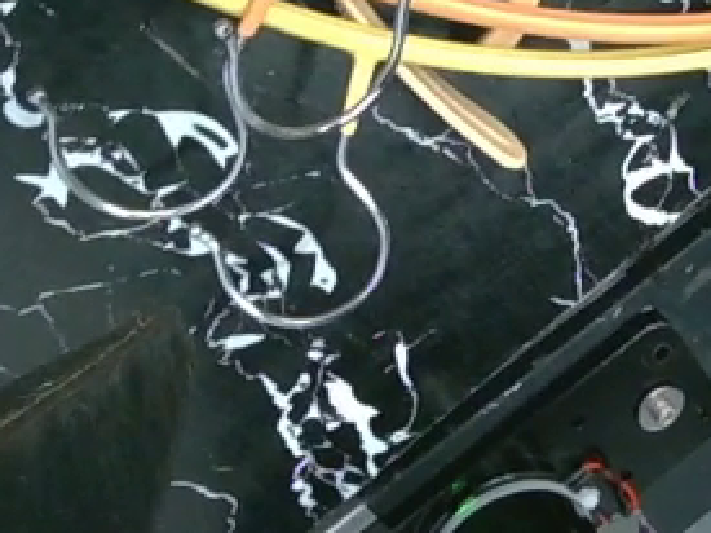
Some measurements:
I'd like the distance from the camera to the spot at <484, 327>. In cm, please.
34.6
I'd like the distance from the camera to the spot at <58, 55>. In cm, please.
27.0
I'd like the distance from the camera to the spot at <190, 241>. In cm, please.
30.4
I'd like the distance from the camera to the spot at <259, 322>. In cm, please.
32.3
I'd like the distance from the camera to the spot at <526, 151>. In cm, please.
31.6
I'd like the distance from the camera to the spot at <45, 148>. In cm, please.
28.1
I want to know how far the spot at <546, 63> is from the camera. In cm, please.
26.9
